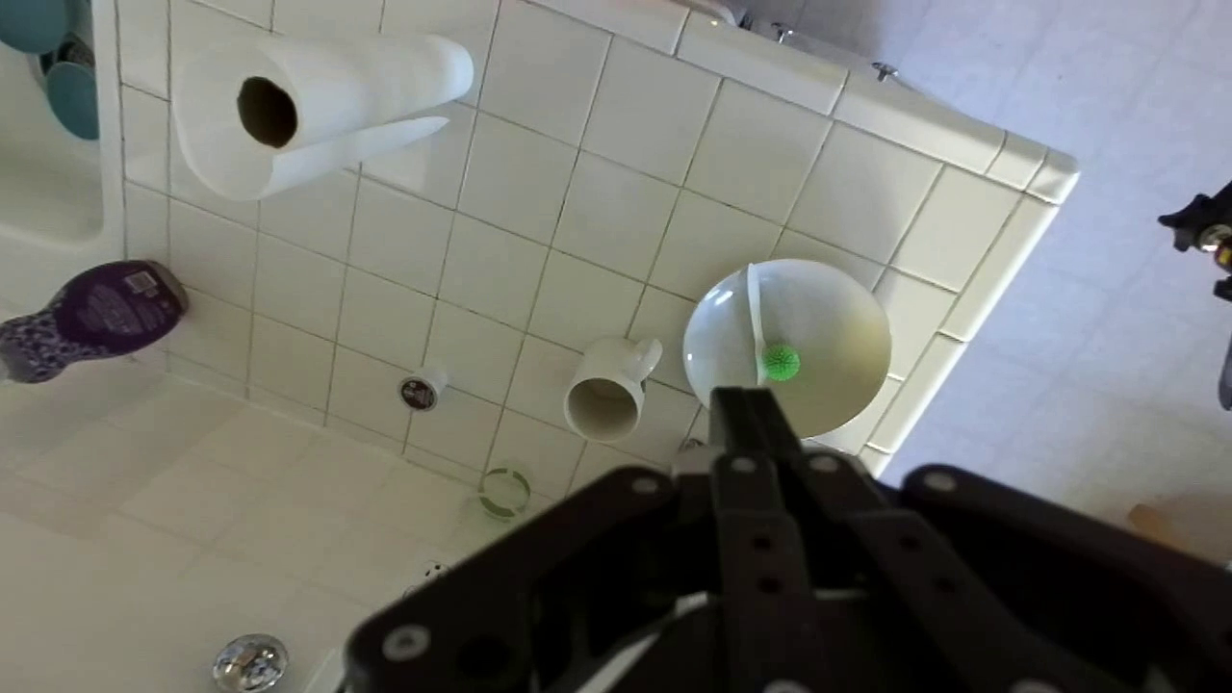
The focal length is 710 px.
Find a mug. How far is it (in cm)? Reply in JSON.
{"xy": [606, 400], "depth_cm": 77.7}
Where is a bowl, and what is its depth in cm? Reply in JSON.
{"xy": [832, 355], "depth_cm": 75.7}
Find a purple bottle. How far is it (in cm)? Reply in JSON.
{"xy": [115, 307], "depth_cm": 80.0}
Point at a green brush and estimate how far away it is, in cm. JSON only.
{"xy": [781, 364], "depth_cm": 75.7}
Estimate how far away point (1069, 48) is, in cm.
145.0
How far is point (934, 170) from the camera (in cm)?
67.1
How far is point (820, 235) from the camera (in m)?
0.715
